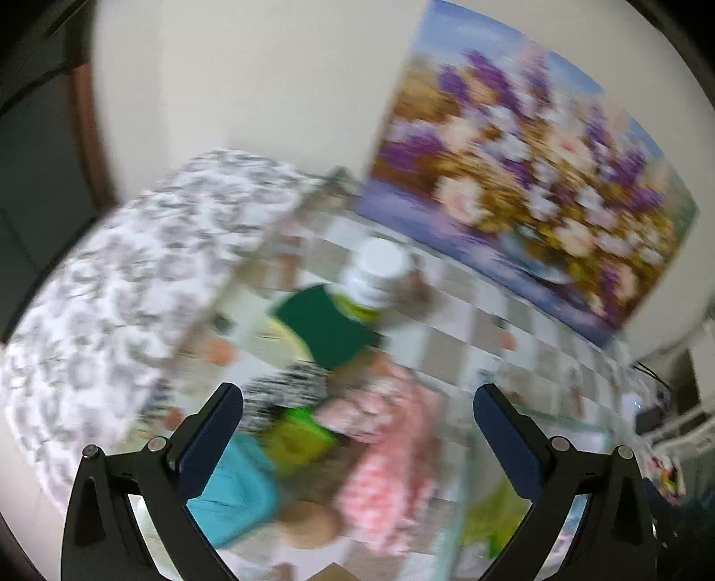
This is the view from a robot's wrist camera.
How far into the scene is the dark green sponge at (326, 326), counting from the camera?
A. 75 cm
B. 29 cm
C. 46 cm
B. 29 cm
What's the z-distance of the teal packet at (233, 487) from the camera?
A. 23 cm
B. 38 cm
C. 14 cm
C. 14 cm
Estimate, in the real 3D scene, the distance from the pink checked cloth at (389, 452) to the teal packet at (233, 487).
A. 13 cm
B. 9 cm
A. 13 cm
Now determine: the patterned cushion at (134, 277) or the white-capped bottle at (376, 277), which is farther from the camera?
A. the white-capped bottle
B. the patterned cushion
B. the patterned cushion
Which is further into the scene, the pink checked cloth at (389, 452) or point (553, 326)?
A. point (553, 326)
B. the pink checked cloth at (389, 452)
A. point (553, 326)
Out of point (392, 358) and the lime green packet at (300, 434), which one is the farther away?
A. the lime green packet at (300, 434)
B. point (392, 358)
B. point (392, 358)
